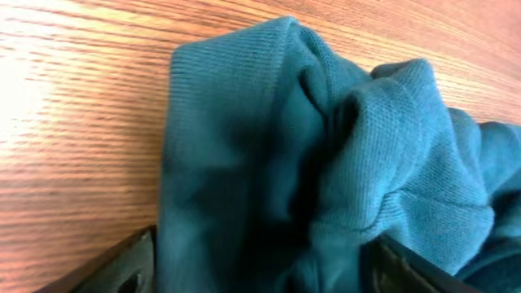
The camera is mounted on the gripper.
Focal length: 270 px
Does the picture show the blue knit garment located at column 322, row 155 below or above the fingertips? above
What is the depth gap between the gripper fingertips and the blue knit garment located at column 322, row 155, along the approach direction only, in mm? 9 millimetres
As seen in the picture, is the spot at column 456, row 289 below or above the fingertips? below
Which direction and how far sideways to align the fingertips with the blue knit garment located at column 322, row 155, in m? 0.022 metres to the right
